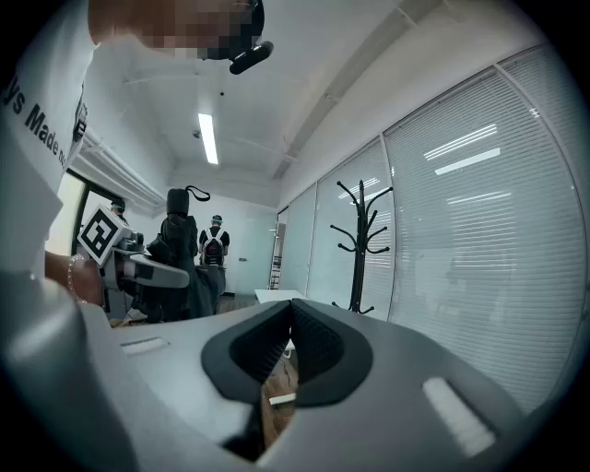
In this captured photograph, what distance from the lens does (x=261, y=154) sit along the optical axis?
3379mm

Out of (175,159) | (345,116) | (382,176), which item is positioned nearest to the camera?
(382,176)

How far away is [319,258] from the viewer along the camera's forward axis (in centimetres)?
210.0

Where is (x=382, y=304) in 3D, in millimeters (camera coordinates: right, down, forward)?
(745, 607, 998)

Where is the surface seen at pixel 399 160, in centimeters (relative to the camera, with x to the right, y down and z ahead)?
(95.1, -66.0, 100.1)

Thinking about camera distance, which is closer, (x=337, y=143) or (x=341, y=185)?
(x=341, y=185)

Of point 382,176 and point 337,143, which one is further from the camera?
point 337,143

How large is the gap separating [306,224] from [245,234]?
2.13m

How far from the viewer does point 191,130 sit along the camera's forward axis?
238.7cm

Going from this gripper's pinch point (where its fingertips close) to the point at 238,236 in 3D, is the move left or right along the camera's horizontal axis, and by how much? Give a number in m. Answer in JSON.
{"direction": "left", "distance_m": 1.633}

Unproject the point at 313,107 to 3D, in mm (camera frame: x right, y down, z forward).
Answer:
(354, -2332, 2037)

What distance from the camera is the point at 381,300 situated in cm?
101.7

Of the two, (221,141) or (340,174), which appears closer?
(340,174)

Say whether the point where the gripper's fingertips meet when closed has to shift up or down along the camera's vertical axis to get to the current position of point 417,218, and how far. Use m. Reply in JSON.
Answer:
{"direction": "up", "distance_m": 0.171}

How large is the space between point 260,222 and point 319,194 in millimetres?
2301

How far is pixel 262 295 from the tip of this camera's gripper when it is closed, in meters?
2.08

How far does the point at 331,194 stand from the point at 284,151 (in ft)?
6.98

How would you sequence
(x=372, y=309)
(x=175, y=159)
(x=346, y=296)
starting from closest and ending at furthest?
(x=372, y=309)
(x=346, y=296)
(x=175, y=159)

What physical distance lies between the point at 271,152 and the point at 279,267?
10.116ft

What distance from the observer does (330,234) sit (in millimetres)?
1939

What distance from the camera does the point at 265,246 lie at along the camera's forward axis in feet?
13.29

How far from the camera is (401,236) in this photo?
0.96 m

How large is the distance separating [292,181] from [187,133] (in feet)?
9.74

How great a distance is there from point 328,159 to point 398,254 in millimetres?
1842

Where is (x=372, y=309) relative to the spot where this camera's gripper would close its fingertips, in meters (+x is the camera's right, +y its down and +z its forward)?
(0.544, 0.468, 0.708)

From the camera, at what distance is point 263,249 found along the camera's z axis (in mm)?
4024

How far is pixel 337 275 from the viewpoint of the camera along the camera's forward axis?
167.5cm
